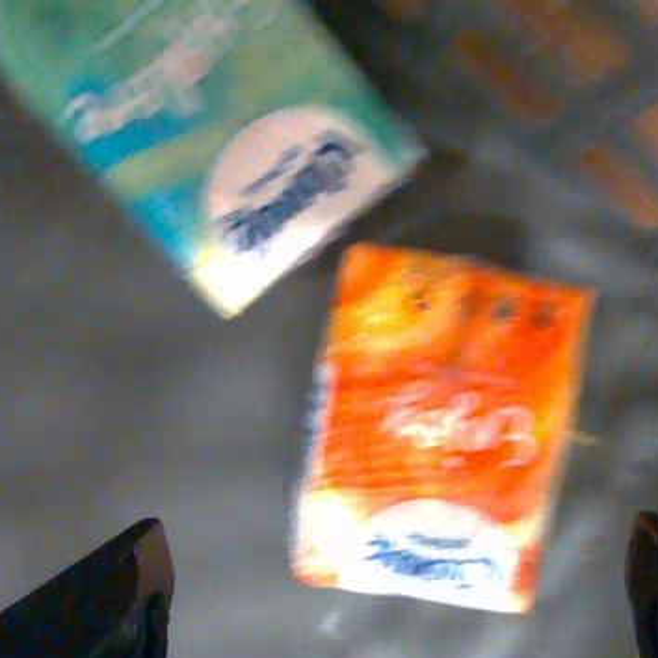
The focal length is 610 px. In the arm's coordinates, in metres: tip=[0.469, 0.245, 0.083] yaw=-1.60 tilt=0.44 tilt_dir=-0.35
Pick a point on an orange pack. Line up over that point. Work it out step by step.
Orange pack: at (439, 428)
Spot straight below the gripper: (376, 489)
Offset right in the image ≈ 0.013 m
Offset up in the image ≈ 0.013 m
Image right, in the arm's axes = (cos(yaw), sin(yaw)) = (cos(-1.60), sin(-1.60)) = (-0.029, -1.000)
Image up, in the arm's axes = (-sin(yaw), cos(yaw)) = (1.000, -0.029)
Move = offset right × image right + offset up × image up = 0.013 × (-0.029, -1.000) + 0.013 × (1.000, -0.029) = (0.013, -0.013) m
Target = tip + move = (0.469, 0.245) + (0.013, -0.013) = (0.482, 0.232) m
Length of the move = √(0.013² + (-0.013)²) = 0.018 m
Already lined up (within 0.02 m)? 0.018 < 0.02, so yes
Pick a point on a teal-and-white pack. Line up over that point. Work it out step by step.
Teal-and-white pack: at (188, 131)
Spot straight below the gripper: (376, 489)
Offset right in the image ≈ -0.037 m
Offset up in the image ≈ 0.070 m
Image right, in the arm's axes = (cos(yaw), sin(yaw)) = (cos(-1.60), sin(-1.60)) = (-0.029, -1.000)
Image up, in the arm's axes = (-sin(yaw), cos(yaw)) = (1.000, -0.029)
Move = offset right × image right + offset up × image up = -0.037 × (-0.029, -1.000) + 0.070 × (1.000, -0.029) = (0.071, 0.035) m
Target = tip + move = (0.469, 0.245) + (0.071, 0.035) = (0.540, 0.280) m
Length of the move = √(0.071² + 0.035²) = 0.079 m
Already lined up (within 0.02 m)? 0.079 ≥ 0.02, so no
